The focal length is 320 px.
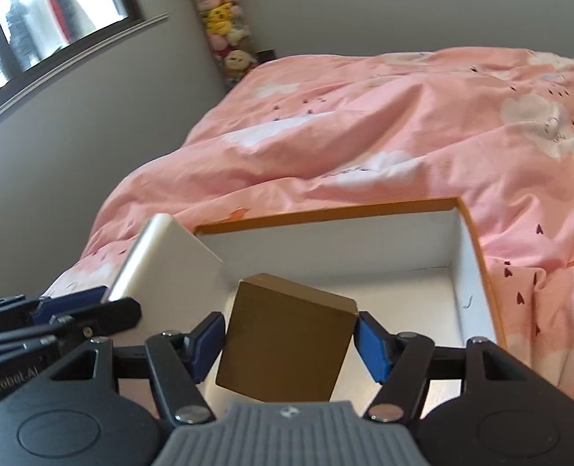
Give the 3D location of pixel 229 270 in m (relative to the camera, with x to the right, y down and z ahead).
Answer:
(-0.072, 0.047, 0.410)

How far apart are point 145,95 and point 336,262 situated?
1.497 m

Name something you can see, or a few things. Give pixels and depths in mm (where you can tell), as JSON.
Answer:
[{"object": "brown cardboard box", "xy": [287, 340], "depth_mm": 128}, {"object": "window", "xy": [32, 24]}]

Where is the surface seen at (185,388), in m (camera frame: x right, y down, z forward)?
(-0.023, 0.035, 0.066)

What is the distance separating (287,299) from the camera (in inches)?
5.04

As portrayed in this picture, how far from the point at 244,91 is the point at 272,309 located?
2.777ft

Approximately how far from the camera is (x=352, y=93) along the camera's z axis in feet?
1.986

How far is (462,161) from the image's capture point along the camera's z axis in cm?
37.7

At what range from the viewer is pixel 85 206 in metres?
1.216

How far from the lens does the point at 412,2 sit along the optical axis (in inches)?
52.41

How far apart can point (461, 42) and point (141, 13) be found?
5.576ft

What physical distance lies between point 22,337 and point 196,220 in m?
0.384

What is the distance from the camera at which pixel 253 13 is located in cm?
171.0

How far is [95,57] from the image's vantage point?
3.817 ft

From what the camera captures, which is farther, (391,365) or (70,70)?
(70,70)

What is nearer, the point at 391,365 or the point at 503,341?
the point at 391,365

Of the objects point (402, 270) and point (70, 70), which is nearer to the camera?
point (402, 270)

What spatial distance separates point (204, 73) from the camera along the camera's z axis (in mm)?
1789
